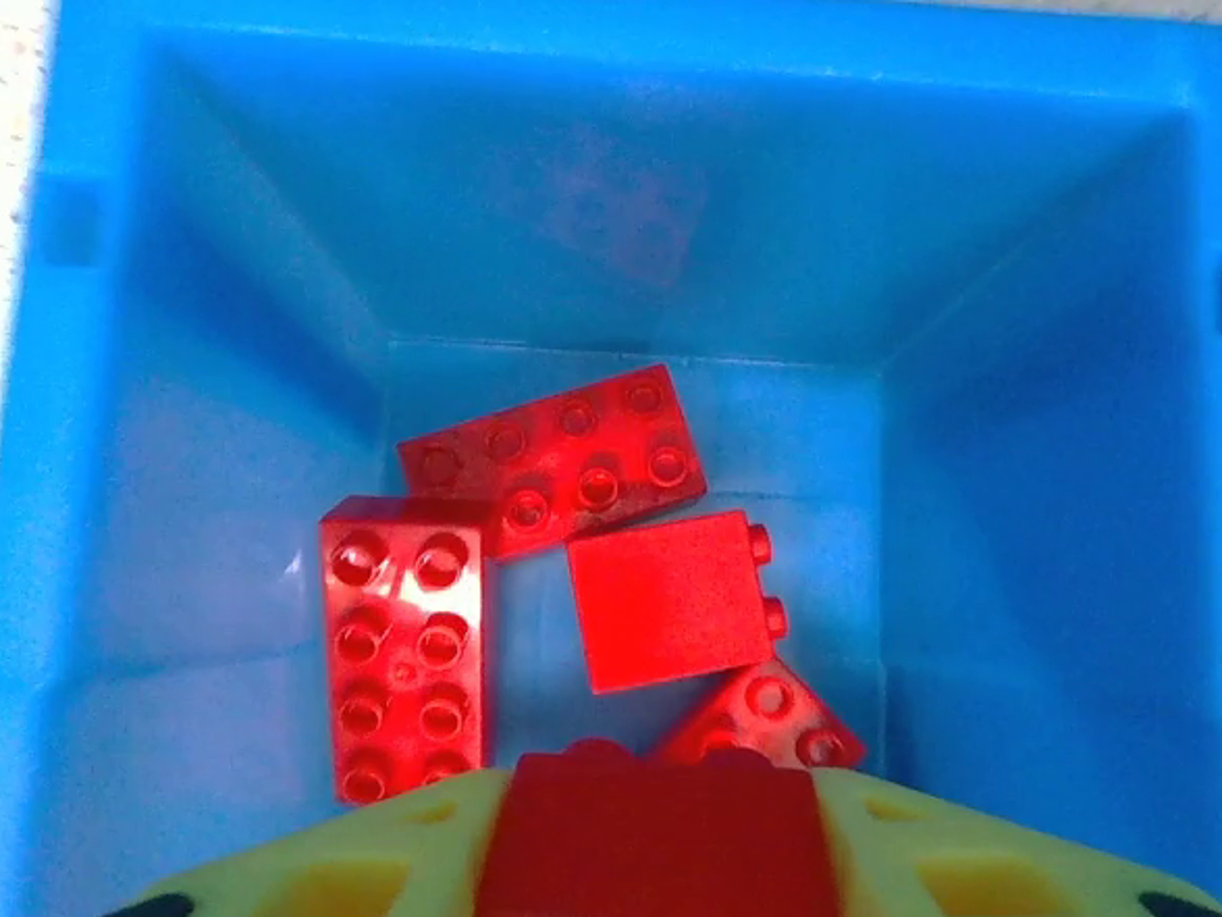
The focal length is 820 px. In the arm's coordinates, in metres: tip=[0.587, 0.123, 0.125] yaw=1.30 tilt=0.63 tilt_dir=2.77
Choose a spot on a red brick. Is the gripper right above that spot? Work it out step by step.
Red brick: at (655, 853)
Where the gripper would land: (657, 809)
Gap right in the picture ~ -0.002 m
Gap up in the picture ~ -0.001 m
Picture right, in the arm's axes = (cos(yaw), sin(yaw)) = (cos(1.30), sin(1.30)) = (0.267, 0.964)
Picture up, in the arm's axes = (-sin(yaw), cos(yaw)) = (-0.964, 0.267)
Move = gap right * picture right + gap up * picture up = -0.002 * (0.267, 0.964) + (-0.001) * (-0.964, 0.267) = (0.000, -0.002) m
Target = tip + move = (0.587, 0.123) + (0.000, -0.002) = (0.587, 0.121) m
Distance to move = sqrt(0.000**2 + (-0.002)**2) = 0.002 m
Lined up (within 0.02 m)? 0.002 < 0.02, so yes
